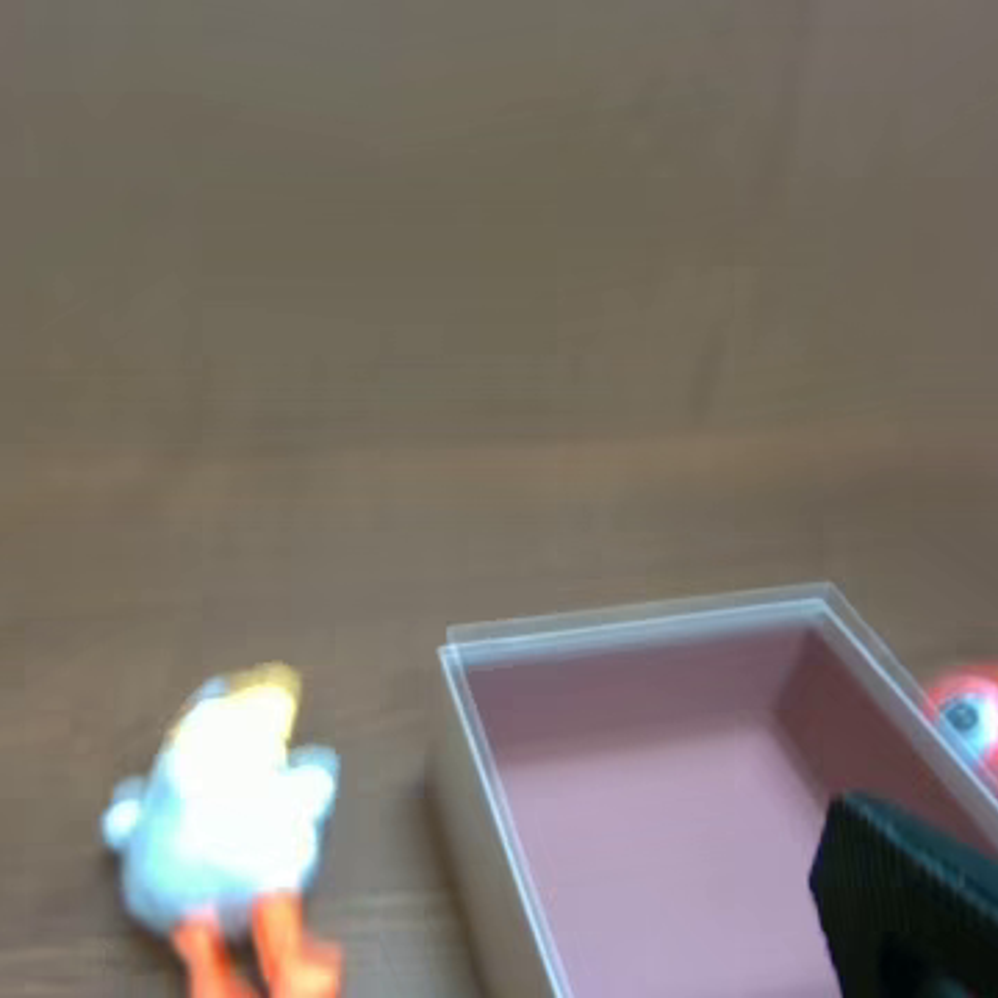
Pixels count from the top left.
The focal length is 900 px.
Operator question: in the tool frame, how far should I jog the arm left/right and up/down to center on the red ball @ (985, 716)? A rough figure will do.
Go 28 centimeters to the right and 20 centimeters down.
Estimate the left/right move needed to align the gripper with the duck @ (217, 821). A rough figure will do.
Something like 7 centimeters to the left.
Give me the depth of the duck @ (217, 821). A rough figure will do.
Around 35 centimeters.
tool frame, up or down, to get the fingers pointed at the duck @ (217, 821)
In the gripper's own frame, pointing straight at the duck @ (217, 821) requires the gripper to move down.
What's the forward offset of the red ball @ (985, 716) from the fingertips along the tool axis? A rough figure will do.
26 centimeters ahead.
